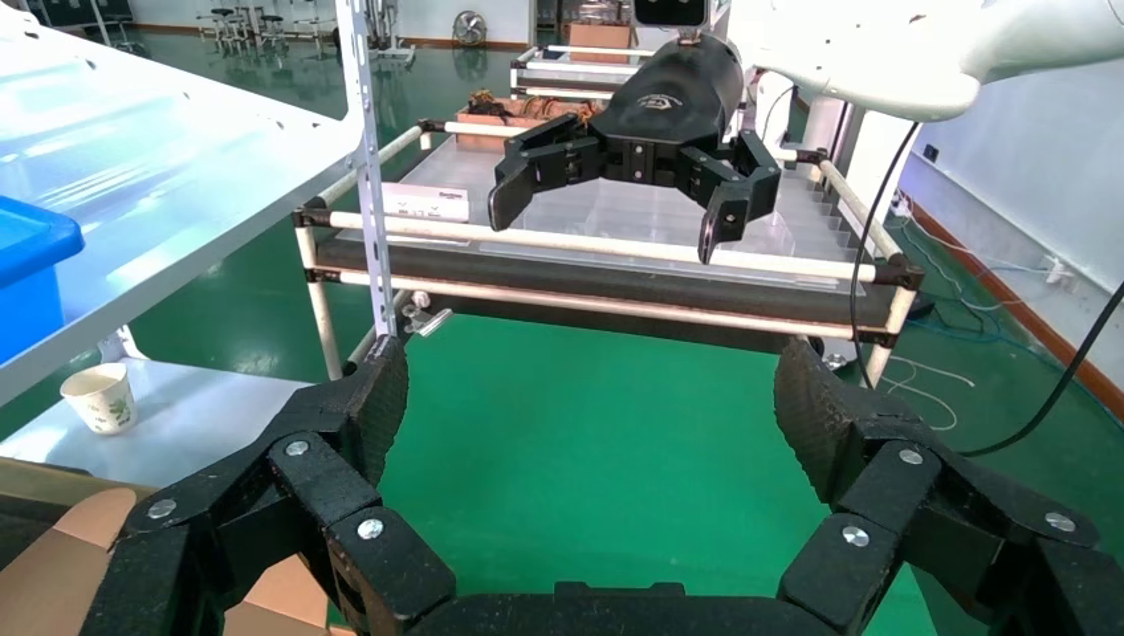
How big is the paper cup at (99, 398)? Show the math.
Actual span ≈ 9.7 cm
Edges: (89, 368), (111, 433)
Apparent span = √((111 − 89)² + (433 − 368)²) = 69 px
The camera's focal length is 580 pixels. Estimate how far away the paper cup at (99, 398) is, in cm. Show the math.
Depth = focal length × actual span / apparent span = 580 × 9.7 / 69 = 81.5 cm
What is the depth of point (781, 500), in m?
0.591
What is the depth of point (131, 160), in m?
0.523
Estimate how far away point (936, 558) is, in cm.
10.4
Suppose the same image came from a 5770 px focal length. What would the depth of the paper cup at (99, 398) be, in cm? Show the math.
Depth = focal length × actual span / apparent span = 5770 × 9.7 / 69 = 811.1 cm
